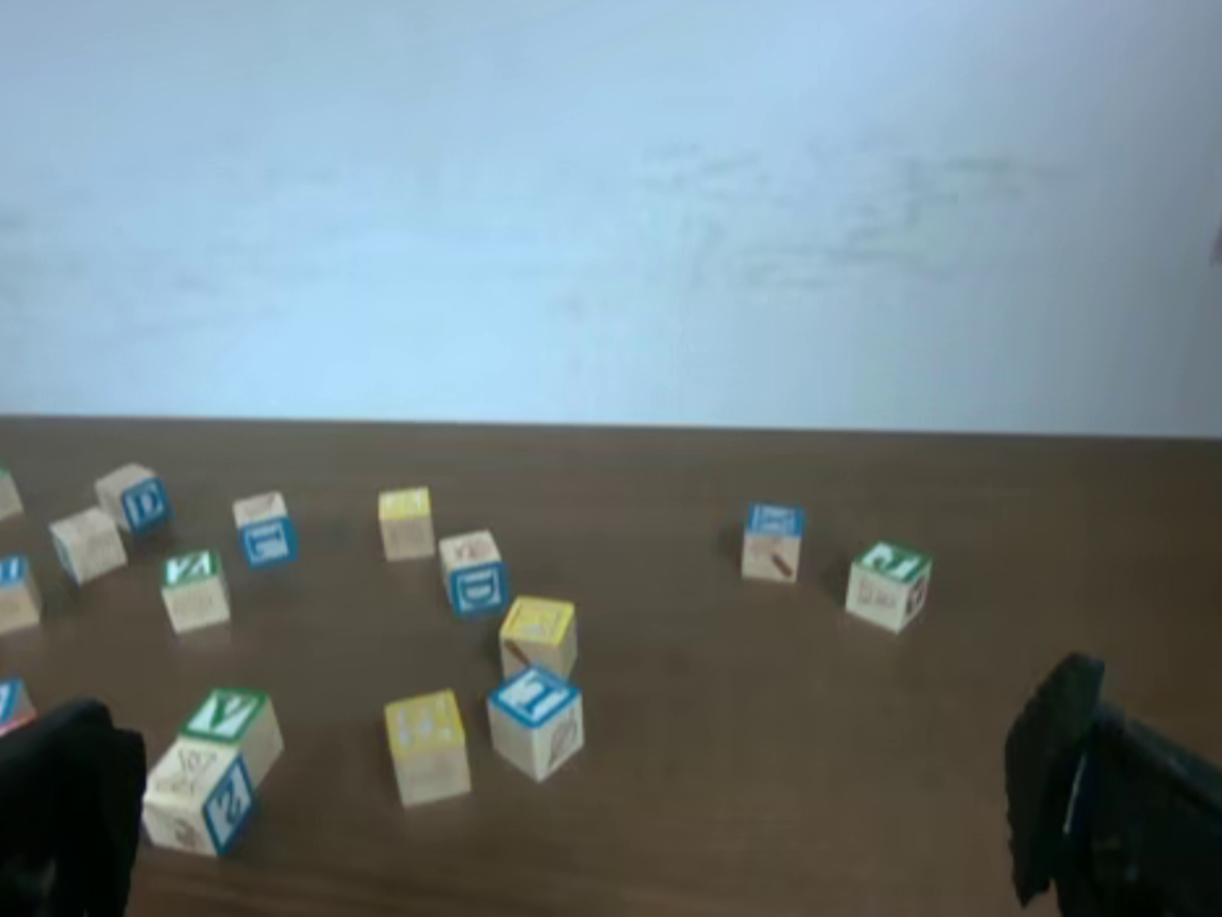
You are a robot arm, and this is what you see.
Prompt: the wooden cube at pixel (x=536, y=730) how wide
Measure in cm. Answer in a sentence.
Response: The wooden cube at pixel (x=536, y=730) is roughly 4.3 centimeters across.

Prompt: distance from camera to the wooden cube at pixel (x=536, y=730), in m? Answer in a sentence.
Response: In this image, the depth of the wooden cube at pixel (x=536, y=730) is roughly 0.356 meters.

